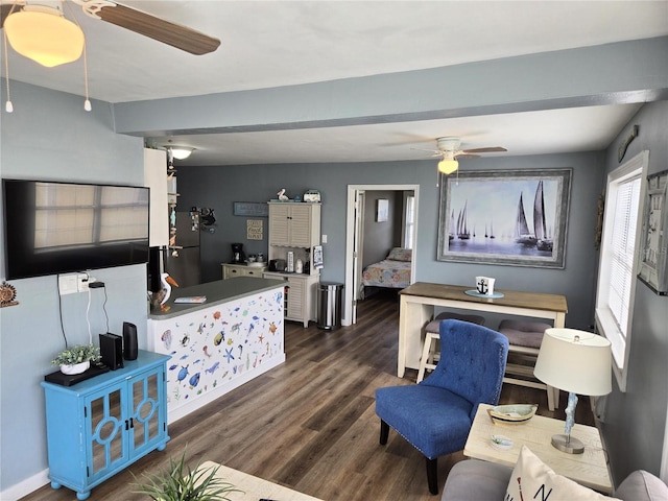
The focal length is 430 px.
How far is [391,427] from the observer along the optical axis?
2.95 m

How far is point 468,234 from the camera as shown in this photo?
5.30 metres

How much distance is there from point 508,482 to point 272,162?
5.28 m

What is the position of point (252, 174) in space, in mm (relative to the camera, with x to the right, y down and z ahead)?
(-1247, -1152, 6605)

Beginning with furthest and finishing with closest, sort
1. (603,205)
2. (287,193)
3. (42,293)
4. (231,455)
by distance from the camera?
(287,193)
(603,205)
(231,455)
(42,293)

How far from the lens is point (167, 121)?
2.68m

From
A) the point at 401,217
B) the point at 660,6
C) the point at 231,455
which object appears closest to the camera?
the point at 660,6

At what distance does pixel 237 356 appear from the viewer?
13.0ft

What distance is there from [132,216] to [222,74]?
4.01 feet

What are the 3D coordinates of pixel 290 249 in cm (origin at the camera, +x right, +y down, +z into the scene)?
(-65, -1, 647)

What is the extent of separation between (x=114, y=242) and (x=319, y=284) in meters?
3.53

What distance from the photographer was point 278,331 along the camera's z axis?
453 cm

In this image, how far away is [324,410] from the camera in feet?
11.8

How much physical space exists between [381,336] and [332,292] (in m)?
0.87

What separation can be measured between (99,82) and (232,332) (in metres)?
2.24

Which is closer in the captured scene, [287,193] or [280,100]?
[280,100]

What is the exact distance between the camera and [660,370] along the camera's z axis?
1.74 meters

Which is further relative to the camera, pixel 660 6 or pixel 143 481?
pixel 143 481

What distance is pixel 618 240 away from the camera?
3555 mm

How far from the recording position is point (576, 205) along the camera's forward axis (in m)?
4.76

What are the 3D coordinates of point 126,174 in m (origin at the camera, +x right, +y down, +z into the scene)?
(-1.41, -0.51, 2.95)

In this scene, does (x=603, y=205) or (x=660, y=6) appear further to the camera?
(x=603, y=205)

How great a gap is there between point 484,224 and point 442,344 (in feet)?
8.29
